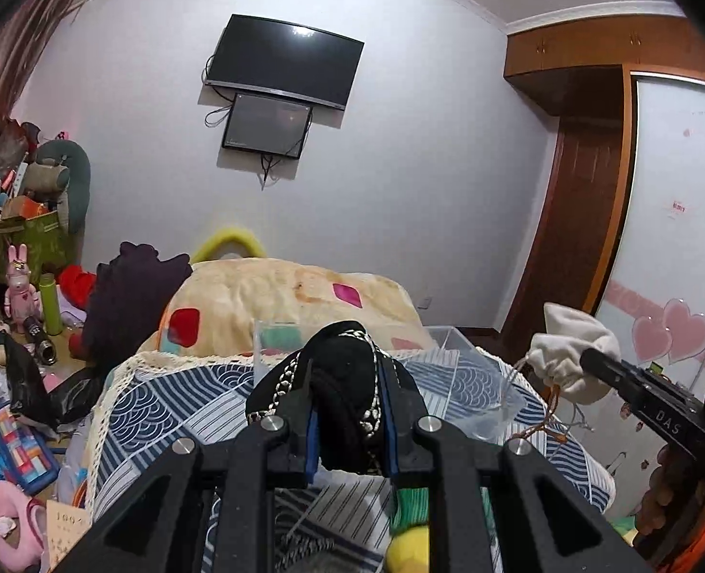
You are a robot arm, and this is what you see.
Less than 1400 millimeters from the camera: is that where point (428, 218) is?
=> Nope
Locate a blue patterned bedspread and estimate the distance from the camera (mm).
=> (169, 406), 245 millimeters
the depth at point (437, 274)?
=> 1956 millimeters
